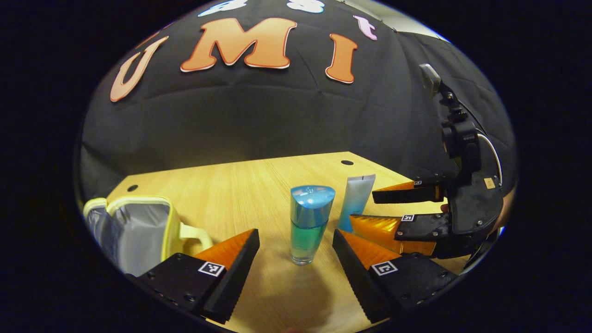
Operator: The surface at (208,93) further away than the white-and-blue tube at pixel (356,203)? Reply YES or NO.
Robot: YES
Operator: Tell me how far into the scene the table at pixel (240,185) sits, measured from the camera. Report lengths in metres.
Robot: 0.377 metres
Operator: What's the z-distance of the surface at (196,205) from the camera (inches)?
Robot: 11.1 inches
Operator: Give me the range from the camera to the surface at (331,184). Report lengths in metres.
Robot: 0.395 metres
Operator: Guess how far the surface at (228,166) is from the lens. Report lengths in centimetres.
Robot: 47.6 centimetres
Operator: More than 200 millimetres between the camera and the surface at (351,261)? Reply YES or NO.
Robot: NO
